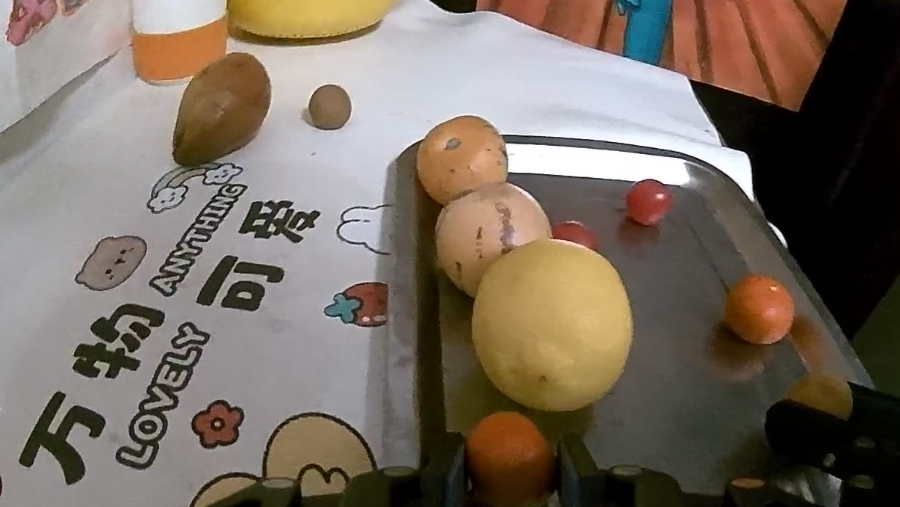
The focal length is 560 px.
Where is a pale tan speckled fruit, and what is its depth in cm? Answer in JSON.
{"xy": [494, 237], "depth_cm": 21.3}
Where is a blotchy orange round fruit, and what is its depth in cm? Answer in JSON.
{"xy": [461, 158], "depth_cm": 25.7}
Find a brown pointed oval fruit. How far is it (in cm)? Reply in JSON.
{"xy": [222, 108], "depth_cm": 25.8}
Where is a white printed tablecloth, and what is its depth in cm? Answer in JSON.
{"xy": [132, 318], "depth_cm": 18.9}
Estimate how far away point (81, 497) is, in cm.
13.3
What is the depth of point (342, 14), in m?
0.409
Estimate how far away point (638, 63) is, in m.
0.547
